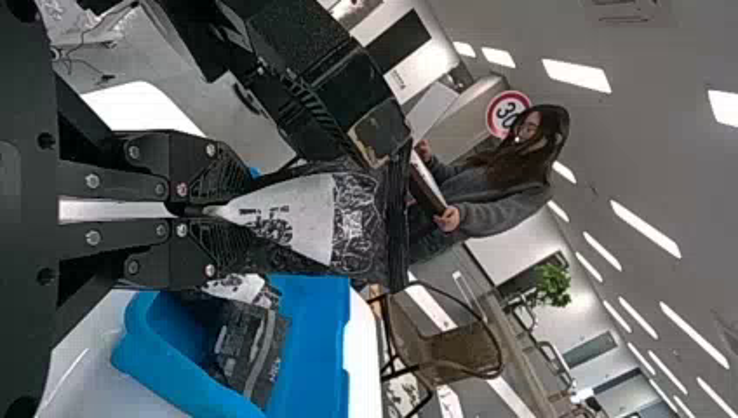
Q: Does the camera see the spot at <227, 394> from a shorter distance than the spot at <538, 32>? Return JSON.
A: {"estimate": true}
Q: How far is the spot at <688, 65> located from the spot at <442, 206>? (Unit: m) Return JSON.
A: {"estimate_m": 2.51}
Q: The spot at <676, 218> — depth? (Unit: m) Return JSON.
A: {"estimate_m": 3.95}
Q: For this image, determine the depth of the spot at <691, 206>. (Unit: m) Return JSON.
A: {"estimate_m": 3.58}
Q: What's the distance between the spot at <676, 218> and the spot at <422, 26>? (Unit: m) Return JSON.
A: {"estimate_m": 4.64}
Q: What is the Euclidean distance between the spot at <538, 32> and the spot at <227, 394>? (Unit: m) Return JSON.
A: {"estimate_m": 4.75}
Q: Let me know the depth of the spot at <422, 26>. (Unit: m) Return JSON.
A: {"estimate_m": 6.37}
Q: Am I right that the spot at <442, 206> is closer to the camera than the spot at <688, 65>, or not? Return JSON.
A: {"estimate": true}
